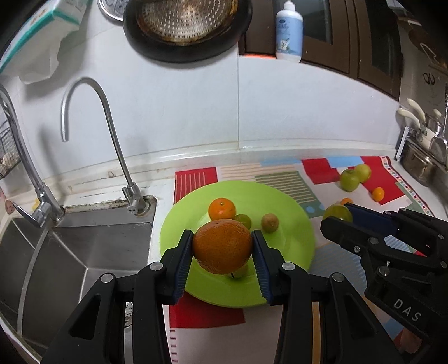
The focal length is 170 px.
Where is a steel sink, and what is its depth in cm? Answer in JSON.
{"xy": [84, 252], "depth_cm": 24.0}
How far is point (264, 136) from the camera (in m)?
0.366
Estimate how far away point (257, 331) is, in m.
0.138
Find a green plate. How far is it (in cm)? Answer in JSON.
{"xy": [291, 207], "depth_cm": 26.3}
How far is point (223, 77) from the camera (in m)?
0.275
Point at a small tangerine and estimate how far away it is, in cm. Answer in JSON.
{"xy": [222, 208], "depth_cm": 24.4}
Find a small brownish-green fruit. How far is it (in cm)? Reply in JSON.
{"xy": [270, 222], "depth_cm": 23.2}
